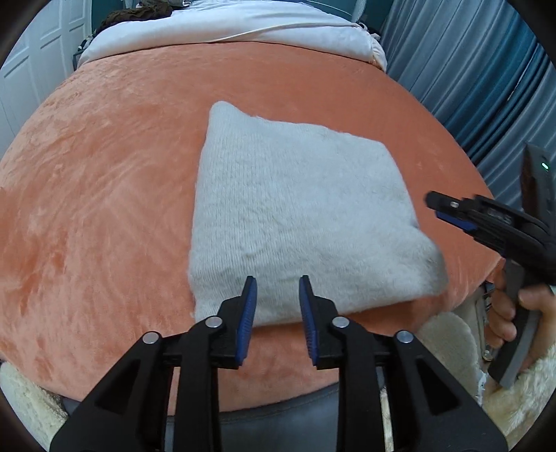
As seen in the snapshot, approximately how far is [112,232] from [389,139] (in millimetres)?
555

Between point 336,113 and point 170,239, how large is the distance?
42.5 centimetres

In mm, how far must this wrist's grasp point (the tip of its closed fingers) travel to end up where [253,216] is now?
54

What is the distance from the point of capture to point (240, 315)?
85 mm

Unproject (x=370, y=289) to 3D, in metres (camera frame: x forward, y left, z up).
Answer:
(0.159, -0.076, -0.051)

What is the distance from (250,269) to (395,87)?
1238 millimetres

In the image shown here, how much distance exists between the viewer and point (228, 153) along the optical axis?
0.605 ft

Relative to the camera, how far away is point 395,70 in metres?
1.353

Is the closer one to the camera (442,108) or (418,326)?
(418,326)

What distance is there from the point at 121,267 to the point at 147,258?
1.27 inches

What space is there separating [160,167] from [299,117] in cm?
26.5

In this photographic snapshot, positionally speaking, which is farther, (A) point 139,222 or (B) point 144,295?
(A) point 139,222

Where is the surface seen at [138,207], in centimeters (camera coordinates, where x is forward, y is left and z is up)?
(20.2, 15.5, 2.1)

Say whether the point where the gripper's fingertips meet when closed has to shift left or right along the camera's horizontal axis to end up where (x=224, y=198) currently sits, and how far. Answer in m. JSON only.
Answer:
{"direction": "left", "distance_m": 0.041}

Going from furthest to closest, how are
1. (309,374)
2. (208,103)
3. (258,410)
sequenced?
1. (208,103)
2. (309,374)
3. (258,410)

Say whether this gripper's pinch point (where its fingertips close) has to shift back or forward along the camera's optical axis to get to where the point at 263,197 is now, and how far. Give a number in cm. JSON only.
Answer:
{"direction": "forward", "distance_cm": 3.7}

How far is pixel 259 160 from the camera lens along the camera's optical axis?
0.612 ft

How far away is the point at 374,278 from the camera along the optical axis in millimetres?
159

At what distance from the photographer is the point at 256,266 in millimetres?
144

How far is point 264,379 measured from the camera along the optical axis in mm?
156

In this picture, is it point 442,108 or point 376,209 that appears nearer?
point 376,209

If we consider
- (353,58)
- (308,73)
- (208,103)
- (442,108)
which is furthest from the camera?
(442,108)

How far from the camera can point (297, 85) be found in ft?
1.532

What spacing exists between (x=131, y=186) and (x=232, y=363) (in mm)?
238

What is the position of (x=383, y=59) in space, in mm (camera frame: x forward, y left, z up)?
(1005, -727, 1146)

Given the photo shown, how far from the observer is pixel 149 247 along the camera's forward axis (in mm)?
188

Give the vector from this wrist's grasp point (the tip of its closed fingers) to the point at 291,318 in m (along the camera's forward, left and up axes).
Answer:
(0.025, -0.011, -0.037)
